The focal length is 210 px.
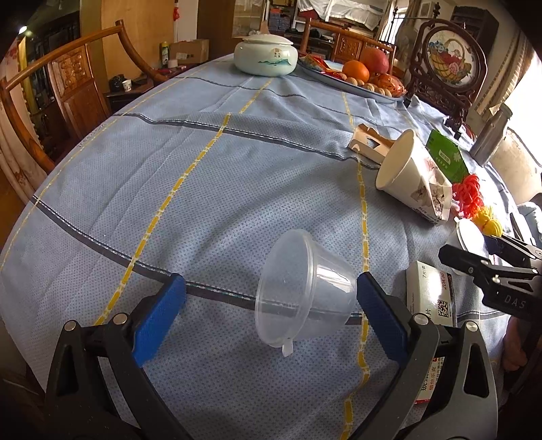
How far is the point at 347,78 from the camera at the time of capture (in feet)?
1.233

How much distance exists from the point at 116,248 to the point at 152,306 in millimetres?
72

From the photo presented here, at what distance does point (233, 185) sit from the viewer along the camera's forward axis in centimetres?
16.2

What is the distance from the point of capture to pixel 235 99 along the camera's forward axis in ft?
0.864

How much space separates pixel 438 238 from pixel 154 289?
246 mm

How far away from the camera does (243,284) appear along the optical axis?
4.60 inches

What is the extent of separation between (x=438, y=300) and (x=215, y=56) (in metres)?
2.491

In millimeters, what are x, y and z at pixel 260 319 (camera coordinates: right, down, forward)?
(-6, 55, 102)

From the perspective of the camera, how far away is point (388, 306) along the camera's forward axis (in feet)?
0.242

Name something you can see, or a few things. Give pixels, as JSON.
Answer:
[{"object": "clear plastic cup", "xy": [304, 298]}]

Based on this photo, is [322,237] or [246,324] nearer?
[246,324]

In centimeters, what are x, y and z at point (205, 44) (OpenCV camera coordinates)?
(-66.8, -173.3, 148.6)

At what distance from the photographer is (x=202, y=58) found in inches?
61.20

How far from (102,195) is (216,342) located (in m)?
0.150

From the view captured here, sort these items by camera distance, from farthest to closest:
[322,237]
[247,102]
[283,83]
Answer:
1. [283,83]
2. [247,102]
3. [322,237]

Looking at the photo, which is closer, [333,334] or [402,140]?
[333,334]

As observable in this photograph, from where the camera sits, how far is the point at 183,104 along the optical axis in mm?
237

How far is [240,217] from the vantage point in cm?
14.5
